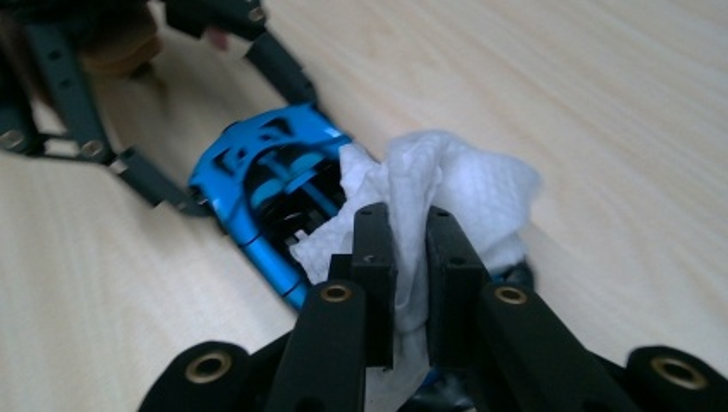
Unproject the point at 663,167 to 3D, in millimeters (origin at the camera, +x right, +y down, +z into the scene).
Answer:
(137, -18, 169)

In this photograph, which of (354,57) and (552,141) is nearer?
(552,141)

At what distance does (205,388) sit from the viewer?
50 millimetres

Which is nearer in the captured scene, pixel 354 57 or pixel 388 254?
pixel 388 254

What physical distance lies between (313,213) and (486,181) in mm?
61

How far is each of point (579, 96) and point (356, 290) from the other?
18.4 centimetres

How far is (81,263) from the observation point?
16.4 centimetres

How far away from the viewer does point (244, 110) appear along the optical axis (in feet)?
0.662

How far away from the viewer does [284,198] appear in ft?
0.465

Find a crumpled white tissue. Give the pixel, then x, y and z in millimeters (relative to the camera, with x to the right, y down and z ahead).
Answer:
(447, 194), at (23, -3, 101)

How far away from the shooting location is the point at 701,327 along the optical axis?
0.447ft

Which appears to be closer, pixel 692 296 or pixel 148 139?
pixel 692 296

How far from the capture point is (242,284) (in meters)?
0.155

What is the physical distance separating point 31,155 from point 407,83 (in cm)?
16.7

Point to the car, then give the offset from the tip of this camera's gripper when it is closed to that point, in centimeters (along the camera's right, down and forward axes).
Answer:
[265,187], offset (-4.8, -1.4, 3.6)

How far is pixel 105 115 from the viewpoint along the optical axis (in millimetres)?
207

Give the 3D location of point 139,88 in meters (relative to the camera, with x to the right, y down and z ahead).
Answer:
(-0.130, -0.068, 0.215)

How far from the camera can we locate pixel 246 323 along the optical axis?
0.147 metres

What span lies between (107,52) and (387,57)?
0.462 ft
